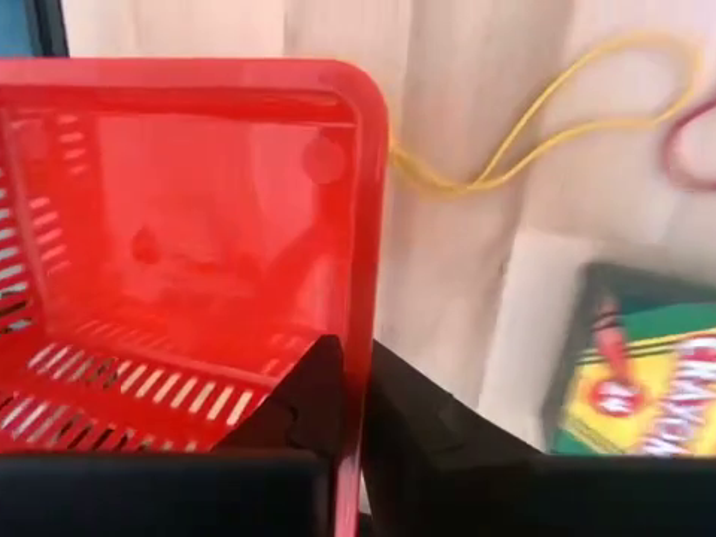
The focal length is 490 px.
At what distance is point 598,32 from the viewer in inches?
6.17

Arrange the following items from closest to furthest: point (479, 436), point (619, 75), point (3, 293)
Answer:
1. point (479, 436)
2. point (619, 75)
3. point (3, 293)

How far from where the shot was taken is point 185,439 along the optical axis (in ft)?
0.522

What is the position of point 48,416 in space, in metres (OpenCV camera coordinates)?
(-0.108, 0.052, 0.158)

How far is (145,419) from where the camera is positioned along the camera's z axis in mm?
164

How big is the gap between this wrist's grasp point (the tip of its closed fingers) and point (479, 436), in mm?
48

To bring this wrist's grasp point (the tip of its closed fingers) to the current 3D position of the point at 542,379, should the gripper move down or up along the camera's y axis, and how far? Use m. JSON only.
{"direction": "down", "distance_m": 0.026}

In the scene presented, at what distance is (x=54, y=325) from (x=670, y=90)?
0.810 feet

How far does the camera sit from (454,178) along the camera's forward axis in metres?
0.183

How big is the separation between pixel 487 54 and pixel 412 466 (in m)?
0.144

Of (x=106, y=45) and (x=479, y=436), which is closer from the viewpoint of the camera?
(x=479, y=436)

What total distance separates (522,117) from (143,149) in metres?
0.136

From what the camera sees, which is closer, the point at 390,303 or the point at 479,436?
the point at 479,436

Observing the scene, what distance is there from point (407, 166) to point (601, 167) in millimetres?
65

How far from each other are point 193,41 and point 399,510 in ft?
0.609

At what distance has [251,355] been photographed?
0.195 metres

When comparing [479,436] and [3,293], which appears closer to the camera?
[479,436]

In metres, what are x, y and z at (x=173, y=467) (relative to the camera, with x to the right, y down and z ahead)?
(-0.013, 0.014, 0.033)

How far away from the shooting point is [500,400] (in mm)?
212

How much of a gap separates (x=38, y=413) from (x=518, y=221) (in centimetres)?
18.5

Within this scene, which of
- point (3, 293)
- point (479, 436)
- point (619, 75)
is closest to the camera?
point (479, 436)

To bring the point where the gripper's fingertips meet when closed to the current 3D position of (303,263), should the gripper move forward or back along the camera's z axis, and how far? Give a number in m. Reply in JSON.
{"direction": "forward", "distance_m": 0.073}

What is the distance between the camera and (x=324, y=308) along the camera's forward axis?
0.185 metres

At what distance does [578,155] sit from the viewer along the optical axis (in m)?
0.170

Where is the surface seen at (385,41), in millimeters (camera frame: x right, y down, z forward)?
(9, -80, 172)

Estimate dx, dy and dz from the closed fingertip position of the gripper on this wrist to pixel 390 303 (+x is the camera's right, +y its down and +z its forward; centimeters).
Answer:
(1.4, -0.4, 9.8)

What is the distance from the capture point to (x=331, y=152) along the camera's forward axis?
167 millimetres
